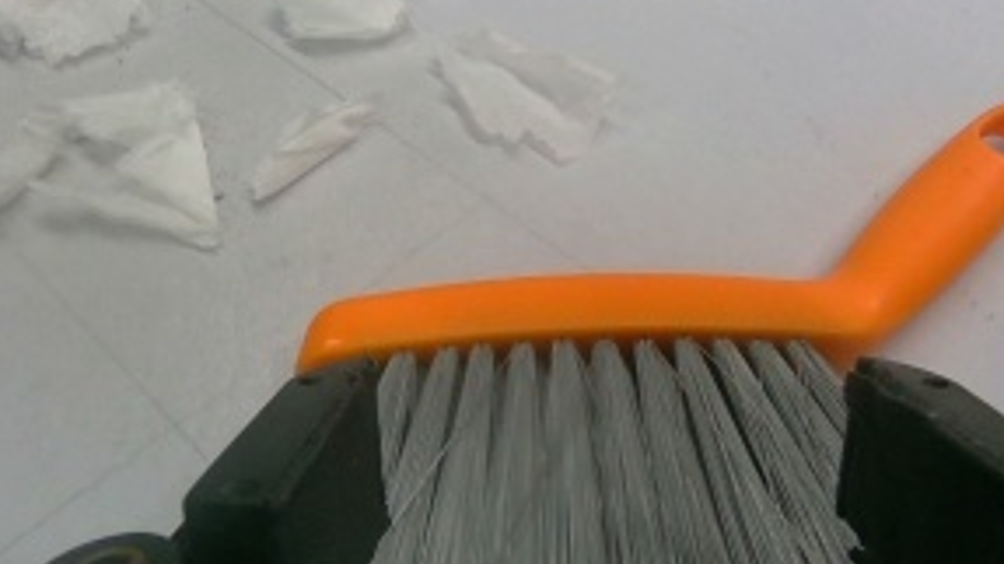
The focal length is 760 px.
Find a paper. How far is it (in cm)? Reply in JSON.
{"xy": [327, 131], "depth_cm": 20.6}
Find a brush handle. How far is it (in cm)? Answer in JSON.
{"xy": [946, 215], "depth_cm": 18.0}
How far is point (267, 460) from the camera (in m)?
0.07
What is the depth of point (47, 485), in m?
0.15
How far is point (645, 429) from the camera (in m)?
0.14
